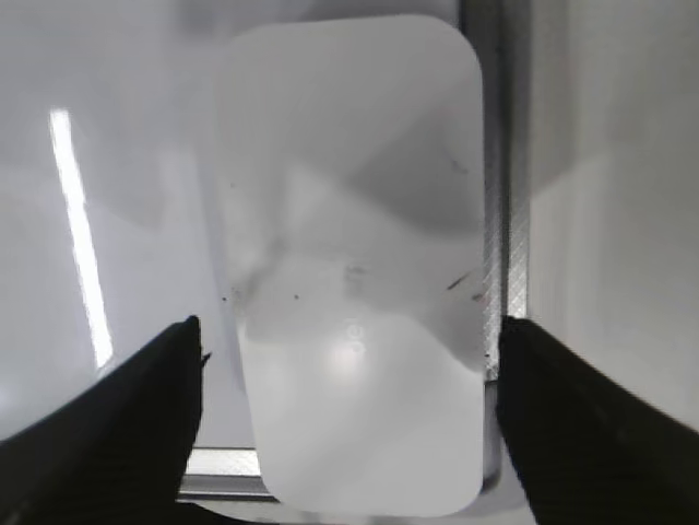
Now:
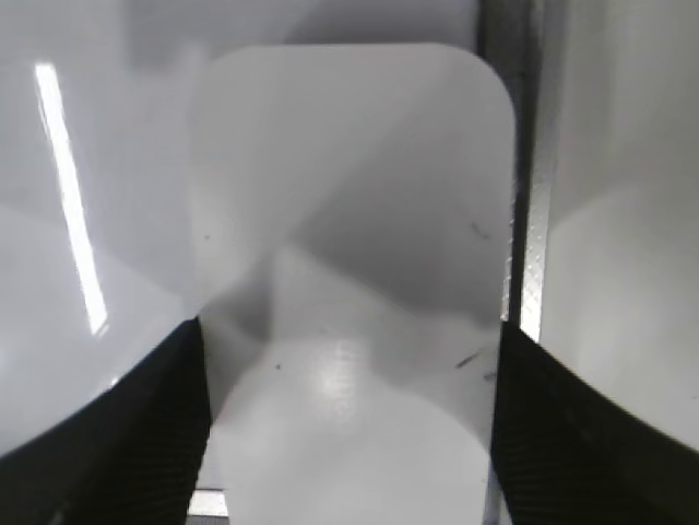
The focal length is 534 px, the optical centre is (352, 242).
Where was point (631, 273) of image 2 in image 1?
[610, 242]
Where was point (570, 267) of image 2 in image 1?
[552, 236]
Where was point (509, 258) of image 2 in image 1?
[493, 227]
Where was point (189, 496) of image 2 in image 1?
on the gripper
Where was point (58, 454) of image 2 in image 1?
on the gripper
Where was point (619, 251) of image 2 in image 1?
[598, 219]
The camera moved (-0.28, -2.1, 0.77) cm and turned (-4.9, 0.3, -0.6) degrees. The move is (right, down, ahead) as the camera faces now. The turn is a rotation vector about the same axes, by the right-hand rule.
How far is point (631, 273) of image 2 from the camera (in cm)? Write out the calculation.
Same point in image 1: (610, 242)
Lens distortion: small
Corrected for the turn = (610, 242) rotated by (4.9, -0.3, 0.6) degrees = (608, 199)
Shift in y = 199 - 273 = -74 px
Pixels from centre = 199 - 242 = -43 px
Depth = (focal length * move down - pixels from centre * move ahead) / shift = (534 * (-2.1) - (-43) * 0.77) / (-74) = (-1121.4 - (-33.11)) / (-74) = -1088.29 / (-74) = 14.7 cm
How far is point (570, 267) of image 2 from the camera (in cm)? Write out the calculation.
Same point in image 1: (552, 236)
Lens distortion: small
Corrected for the turn = (552, 236) rotated by (4.9, -0.3, 0.6) degrees = (550, 192)
Shift in y = 192 - 267 = -75 px
Pixels from centre = 192 - 242 = -50 px
Depth = (focal length * move down - pixels from centre * move ahead) / shift = (534 * (-2.1) - (-50) * 0.77) / (-75) = (-1121.4 - (-38.5)) / (-75) = -1082.9 / (-75) = 14.4 cm
